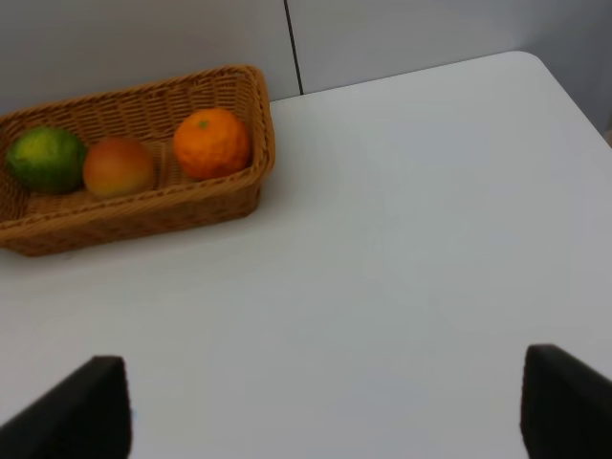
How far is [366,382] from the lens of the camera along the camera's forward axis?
41.1 centimetres

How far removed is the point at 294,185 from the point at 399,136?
0.403 feet

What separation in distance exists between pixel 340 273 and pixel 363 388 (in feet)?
0.346

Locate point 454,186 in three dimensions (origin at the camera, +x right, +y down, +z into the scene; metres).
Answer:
(0.138, -0.044, 0.531)

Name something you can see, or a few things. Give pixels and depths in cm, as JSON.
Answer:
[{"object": "tan basket", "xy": [144, 218], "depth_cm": 50.8}]

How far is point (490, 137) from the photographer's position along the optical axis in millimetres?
570

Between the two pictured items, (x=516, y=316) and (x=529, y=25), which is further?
(x=529, y=25)

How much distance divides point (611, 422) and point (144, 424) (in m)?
0.373

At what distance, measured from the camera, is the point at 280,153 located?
1.965 ft

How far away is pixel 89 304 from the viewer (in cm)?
49.5

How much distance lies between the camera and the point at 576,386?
104 millimetres

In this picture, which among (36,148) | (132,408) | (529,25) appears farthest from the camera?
(529,25)

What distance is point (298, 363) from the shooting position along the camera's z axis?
16.84 inches

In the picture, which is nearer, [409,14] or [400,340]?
[400,340]

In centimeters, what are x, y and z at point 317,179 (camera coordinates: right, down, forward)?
(1.3, -5.4, 56.4)

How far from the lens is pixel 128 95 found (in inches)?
22.84

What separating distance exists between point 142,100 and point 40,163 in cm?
12.2

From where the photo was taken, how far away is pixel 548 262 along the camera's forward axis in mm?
459
